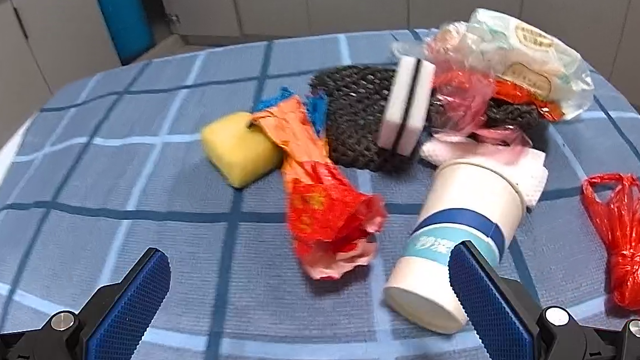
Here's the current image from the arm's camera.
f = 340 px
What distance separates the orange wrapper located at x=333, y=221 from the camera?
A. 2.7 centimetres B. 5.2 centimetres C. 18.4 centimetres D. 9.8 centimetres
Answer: C
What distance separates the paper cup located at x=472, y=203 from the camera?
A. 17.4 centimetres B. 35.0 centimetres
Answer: A
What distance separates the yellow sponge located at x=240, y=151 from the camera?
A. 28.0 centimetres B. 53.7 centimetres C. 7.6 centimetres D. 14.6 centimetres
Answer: A
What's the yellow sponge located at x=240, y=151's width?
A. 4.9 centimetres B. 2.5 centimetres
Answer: A
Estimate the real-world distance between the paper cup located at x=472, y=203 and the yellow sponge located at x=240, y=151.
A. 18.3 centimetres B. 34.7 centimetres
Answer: A
